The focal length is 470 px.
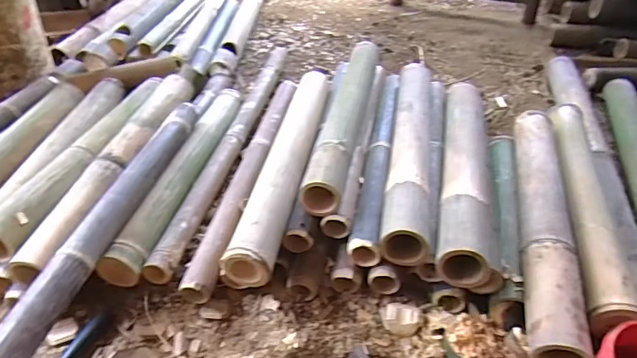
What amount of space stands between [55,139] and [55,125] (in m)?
0.074

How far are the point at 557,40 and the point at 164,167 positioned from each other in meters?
1.348

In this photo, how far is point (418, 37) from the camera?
167.0 cm

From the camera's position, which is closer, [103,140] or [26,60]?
[103,140]

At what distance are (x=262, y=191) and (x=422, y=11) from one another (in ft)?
4.234

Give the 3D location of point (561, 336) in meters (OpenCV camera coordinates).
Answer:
(0.338, 0.219, 0.650)

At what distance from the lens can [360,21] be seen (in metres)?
1.749

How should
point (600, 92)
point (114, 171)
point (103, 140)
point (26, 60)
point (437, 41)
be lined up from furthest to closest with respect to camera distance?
point (437, 41)
point (600, 92)
point (26, 60)
point (103, 140)
point (114, 171)

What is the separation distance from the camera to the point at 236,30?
1.513 m

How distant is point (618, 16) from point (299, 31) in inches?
40.72

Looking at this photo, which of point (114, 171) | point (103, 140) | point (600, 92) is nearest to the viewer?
point (114, 171)

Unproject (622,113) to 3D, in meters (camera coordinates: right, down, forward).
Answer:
(0.793, -0.170, 1.217)

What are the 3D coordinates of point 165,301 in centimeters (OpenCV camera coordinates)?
(-26.6, 21.3, 81.0)

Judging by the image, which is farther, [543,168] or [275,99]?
[275,99]

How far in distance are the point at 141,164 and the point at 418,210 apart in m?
0.516

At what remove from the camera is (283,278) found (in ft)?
2.684

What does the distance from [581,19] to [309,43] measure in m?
0.908

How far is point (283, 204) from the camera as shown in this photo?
2.640 ft

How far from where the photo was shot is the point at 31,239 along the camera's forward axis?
73.3 centimetres

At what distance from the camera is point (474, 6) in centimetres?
183.8

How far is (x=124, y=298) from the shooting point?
816mm

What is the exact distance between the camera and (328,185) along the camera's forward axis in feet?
2.628

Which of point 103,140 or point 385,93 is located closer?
point 103,140
